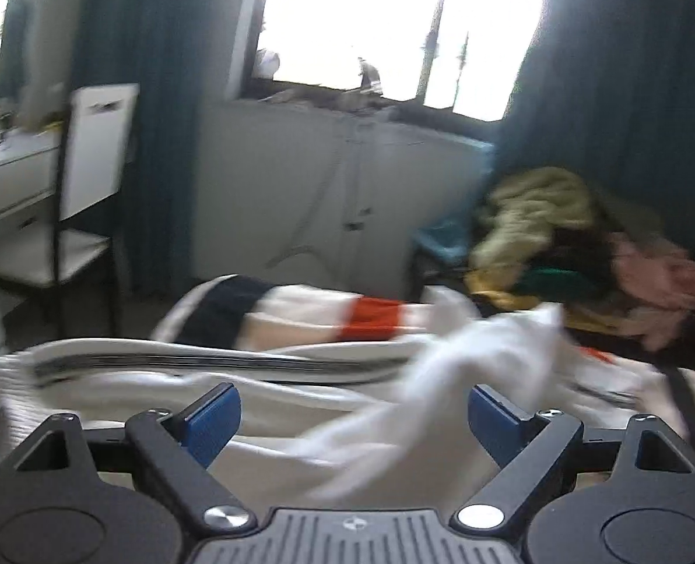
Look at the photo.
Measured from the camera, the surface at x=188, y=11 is 4.5 feet away.
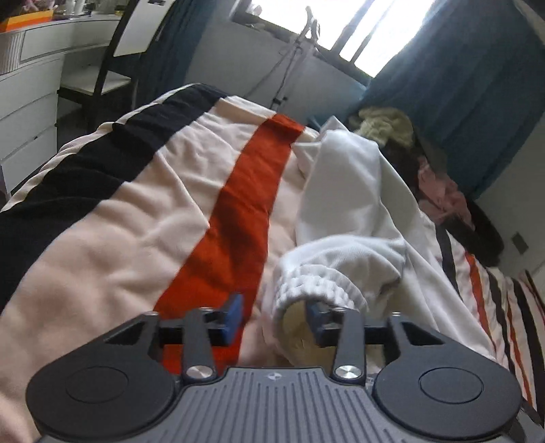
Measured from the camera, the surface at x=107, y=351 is 0.2 feet away.
